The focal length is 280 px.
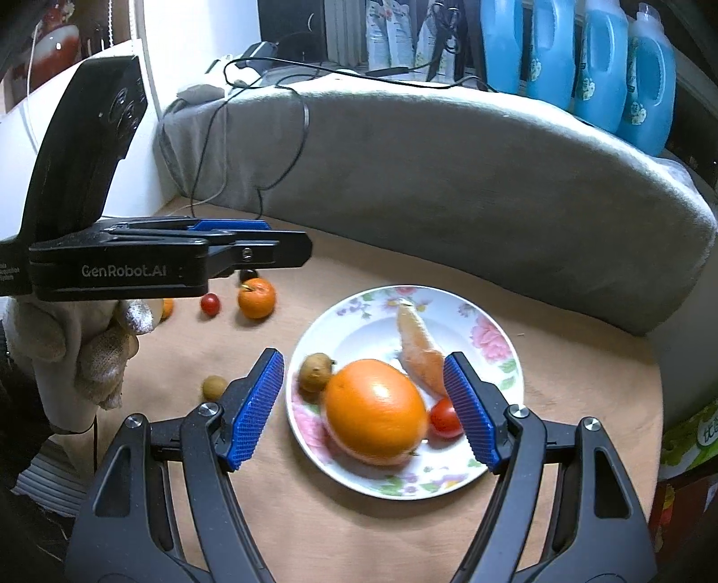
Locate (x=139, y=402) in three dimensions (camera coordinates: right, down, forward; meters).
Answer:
(-0.230, 0.124, 0.197)

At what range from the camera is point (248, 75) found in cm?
31.4

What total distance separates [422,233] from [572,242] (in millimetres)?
162

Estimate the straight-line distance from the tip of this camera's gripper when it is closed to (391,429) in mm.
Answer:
48

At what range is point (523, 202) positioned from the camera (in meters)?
0.210

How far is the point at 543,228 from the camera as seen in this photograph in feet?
0.701

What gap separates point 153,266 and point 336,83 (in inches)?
10.29

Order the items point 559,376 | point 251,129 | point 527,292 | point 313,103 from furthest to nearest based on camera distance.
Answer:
point 251,129
point 527,292
point 313,103
point 559,376

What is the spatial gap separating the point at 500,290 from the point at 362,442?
227 millimetres

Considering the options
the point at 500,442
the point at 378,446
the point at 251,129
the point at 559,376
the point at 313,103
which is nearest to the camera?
the point at 500,442

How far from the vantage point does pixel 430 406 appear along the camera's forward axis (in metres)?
0.197

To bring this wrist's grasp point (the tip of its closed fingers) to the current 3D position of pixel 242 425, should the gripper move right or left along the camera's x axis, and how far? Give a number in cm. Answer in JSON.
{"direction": "left", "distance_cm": 3.8}

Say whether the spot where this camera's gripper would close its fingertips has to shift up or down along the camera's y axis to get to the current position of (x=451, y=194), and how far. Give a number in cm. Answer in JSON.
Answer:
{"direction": "up", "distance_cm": 12.1}

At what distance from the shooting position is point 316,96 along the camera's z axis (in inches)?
9.11

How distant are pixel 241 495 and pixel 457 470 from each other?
0.159 meters

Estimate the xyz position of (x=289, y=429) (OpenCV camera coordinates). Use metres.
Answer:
(-0.058, 0.117, 0.195)

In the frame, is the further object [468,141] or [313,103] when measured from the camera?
[313,103]

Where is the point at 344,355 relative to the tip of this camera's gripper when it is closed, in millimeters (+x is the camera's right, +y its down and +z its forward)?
(-15, 24, 101)

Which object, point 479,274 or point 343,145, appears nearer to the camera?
point 343,145

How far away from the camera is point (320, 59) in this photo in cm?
75.9

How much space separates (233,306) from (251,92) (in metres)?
0.274

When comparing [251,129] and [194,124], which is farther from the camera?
[194,124]

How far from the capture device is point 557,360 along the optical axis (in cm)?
21.1

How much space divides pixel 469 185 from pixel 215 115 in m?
0.349

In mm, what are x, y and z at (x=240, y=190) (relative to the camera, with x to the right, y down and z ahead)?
(-193, -149, 394)

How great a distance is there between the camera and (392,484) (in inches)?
5.59

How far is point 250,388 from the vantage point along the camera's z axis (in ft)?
0.286
